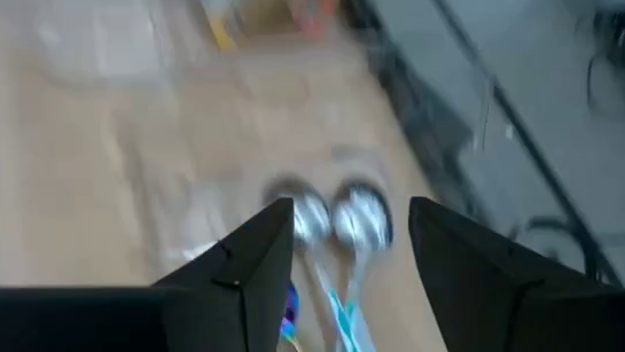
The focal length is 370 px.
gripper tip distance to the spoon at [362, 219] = 148 mm
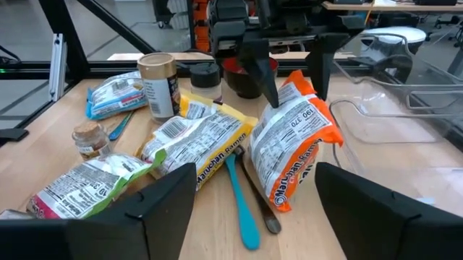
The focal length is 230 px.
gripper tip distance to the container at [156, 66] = 298 mm
